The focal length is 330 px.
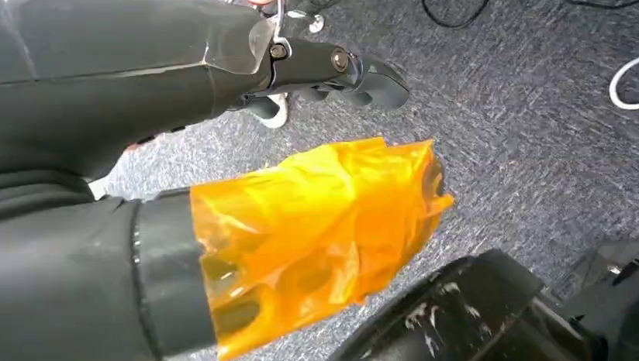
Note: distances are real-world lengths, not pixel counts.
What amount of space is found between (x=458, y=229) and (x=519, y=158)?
0.536 ft

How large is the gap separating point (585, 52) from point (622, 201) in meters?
0.240

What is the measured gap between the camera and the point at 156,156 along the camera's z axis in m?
1.425

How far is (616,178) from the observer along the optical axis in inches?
18.83

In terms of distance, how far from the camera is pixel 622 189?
0.474 meters

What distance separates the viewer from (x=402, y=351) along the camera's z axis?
75mm

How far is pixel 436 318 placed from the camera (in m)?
0.078

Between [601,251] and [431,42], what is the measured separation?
1.585ft

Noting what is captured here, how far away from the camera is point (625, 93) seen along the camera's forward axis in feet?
1.585

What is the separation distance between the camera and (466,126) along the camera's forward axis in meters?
0.628

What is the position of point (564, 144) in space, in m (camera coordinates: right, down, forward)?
(0.392, -0.058, 0.524)

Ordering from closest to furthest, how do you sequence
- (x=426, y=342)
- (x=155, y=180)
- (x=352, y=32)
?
(x=426, y=342) → (x=352, y=32) → (x=155, y=180)

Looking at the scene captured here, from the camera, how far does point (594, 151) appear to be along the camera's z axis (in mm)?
498

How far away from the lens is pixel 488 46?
0.616 meters

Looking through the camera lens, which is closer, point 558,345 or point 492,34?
point 558,345

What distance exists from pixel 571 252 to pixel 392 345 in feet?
1.871

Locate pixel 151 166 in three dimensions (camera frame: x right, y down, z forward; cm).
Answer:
(-73.1, -6.2, 144.5)

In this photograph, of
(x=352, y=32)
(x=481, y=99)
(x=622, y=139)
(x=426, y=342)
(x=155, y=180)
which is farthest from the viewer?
(x=155, y=180)

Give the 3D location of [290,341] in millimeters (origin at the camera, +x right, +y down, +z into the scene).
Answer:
(-74, 411, 843)

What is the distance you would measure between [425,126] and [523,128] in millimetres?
179

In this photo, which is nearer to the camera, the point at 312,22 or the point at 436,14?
the point at 436,14

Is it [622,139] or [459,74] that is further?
[459,74]

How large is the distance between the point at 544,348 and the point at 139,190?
65.28 inches
